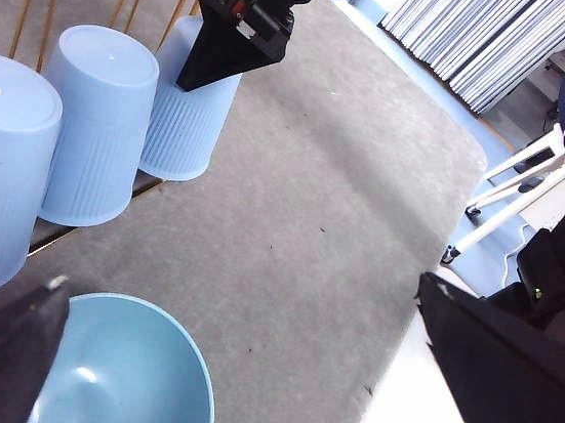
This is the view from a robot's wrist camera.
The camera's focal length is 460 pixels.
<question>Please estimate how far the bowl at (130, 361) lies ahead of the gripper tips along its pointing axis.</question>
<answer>13.0 centimeters</answer>
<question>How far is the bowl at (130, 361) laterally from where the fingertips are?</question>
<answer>7.3 centimeters left</answer>
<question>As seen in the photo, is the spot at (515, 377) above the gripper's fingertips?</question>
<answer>no</answer>
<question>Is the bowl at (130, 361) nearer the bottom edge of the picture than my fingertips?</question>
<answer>yes</answer>
